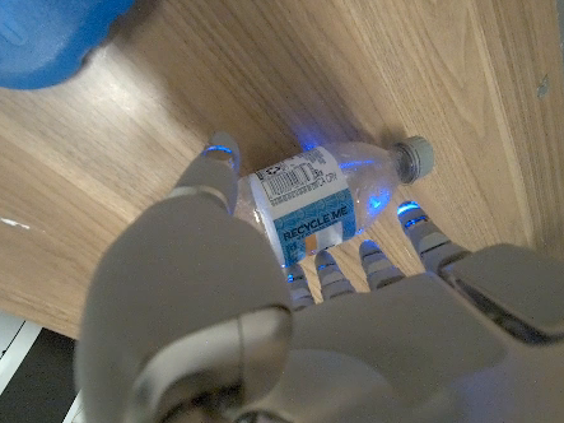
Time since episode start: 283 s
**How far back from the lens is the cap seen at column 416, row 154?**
19.3cm

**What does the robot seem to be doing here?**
It looks like it's grasping or about to grasp a plastic bottle.

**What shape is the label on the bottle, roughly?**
It's a roughly rectangular band wrapped around the bottle.

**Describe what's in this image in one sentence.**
A grey robotic hand with blue-lit fingertips is around a clear plastic bottle lying on a wood-grain surface, with a blue object in the top left corner.

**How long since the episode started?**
283 seconds

